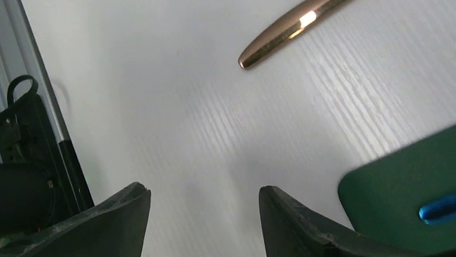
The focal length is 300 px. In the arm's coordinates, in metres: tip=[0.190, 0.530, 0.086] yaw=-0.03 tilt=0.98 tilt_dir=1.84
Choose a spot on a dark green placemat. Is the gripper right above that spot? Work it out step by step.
Dark green placemat: at (381, 195)
Going straight down, the gripper lands at: (246, 184)
Offset right in the picture ≈ 0.085 m
Offset up in the picture ≈ -0.004 m
Picture right, in the arm's axes = (cos(yaw), sin(yaw)) = (cos(-0.03), sin(-0.03)) = (1.000, -0.030)
Picture up, in the arm's axes = (-sin(yaw), cos(yaw)) = (0.030, 1.000)
Move = offset right × picture right + offset up × picture up = 0.085 × (1.000, -0.030) + (-0.004) × (0.030, 1.000) = (0.085, -0.007) m
Target = tip + move = (0.190, 0.530) + (0.085, -0.007) = (0.275, 0.523) m
Length of the move = √(0.085² + (-0.007)²) = 0.085 m
Lined up (within 0.02 m)? 0.085 ≥ 0.02, so no
